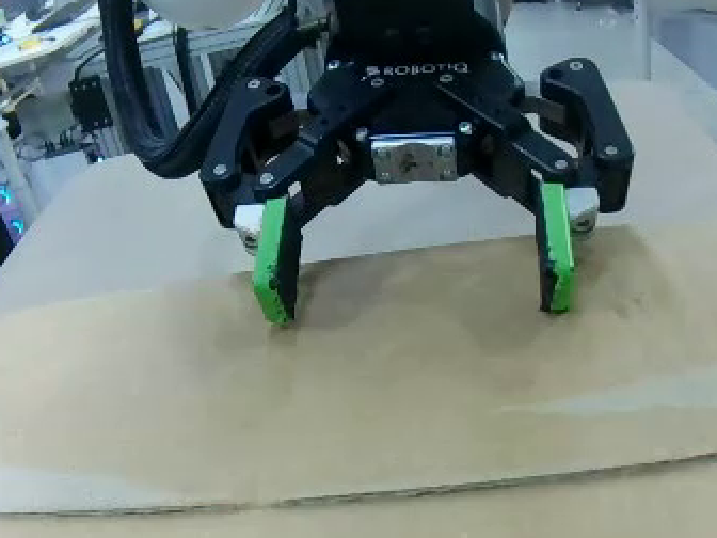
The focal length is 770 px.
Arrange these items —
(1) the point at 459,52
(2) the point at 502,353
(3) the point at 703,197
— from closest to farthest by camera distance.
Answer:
(2) the point at 502,353 < (1) the point at 459,52 < (3) the point at 703,197

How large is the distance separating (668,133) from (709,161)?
0.062 m

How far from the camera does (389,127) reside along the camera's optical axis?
278 mm

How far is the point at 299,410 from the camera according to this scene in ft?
0.713

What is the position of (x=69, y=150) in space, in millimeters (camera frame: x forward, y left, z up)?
(2238, 880, 381)

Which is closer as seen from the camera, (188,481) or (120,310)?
(188,481)

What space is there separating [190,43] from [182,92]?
0.487 feet

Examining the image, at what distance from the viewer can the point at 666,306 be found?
231mm

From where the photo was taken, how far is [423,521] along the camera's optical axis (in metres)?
0.175

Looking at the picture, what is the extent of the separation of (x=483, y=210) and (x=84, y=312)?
0.309m

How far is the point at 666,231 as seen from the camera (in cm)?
26.8

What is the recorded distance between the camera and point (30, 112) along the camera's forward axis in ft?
7.327

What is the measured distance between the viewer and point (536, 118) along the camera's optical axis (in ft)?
0.949

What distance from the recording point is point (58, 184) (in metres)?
2.127

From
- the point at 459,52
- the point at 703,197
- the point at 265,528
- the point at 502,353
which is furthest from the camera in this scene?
the point at 703,197

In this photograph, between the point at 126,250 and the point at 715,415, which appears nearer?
the point at 715,415

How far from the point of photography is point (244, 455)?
0.205m

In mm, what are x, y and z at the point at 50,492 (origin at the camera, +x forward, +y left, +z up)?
(203, 89, -62)

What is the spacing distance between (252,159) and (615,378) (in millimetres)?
150

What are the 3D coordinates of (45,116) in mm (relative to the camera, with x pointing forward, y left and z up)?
(2228, 959, 493)

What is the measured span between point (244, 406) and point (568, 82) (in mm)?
162

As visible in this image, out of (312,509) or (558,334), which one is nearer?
(312,509)

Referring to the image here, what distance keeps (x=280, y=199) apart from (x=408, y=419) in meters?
0.088
